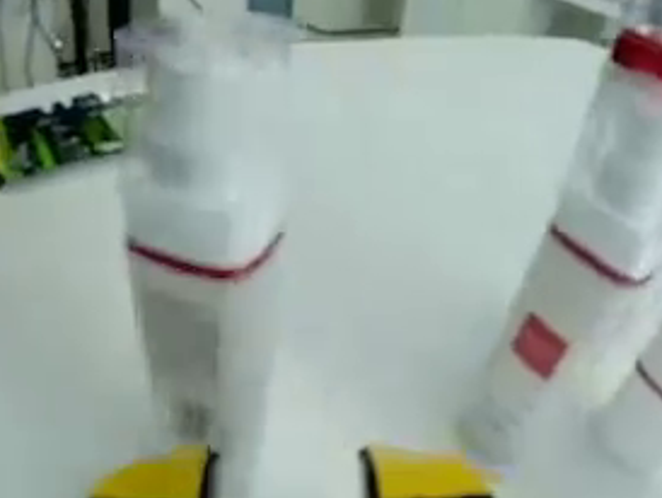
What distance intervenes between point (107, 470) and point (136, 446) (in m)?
0.013

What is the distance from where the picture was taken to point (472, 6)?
244.9 centimetres

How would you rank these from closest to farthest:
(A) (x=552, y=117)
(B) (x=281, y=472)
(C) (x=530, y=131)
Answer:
(B) (x=281, y=472)
(C) (x=530, y=131)
(A) (x=552, y=117)

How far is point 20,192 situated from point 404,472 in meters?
0.255

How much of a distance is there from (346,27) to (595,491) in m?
3.636

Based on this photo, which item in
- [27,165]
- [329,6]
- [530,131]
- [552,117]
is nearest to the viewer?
[27,165]

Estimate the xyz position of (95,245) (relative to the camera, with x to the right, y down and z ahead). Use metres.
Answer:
(-0.112, -0.001, 0.223)

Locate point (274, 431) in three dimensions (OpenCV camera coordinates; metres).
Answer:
(-0.018, 0.061, 0.160)

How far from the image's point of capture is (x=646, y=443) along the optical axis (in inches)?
5.76

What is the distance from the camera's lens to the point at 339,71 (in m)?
0.475

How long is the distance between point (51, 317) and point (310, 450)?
0.379 feet

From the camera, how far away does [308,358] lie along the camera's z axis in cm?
18.8

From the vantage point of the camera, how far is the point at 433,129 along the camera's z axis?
38.5 cm

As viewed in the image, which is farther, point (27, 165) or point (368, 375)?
point (27, 165)

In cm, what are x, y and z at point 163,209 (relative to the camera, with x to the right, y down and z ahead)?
(-2.8, -0.7, 8.2)

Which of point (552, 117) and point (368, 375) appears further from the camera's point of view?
point (552, 117)

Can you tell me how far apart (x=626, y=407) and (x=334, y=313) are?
0.404ft

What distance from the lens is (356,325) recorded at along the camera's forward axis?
0.673 feet

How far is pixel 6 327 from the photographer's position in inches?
6.80

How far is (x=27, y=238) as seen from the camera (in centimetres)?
21.9

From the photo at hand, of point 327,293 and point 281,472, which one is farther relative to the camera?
point 327,293

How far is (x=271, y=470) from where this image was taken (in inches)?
5.83

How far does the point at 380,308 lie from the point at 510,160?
8.02 inches
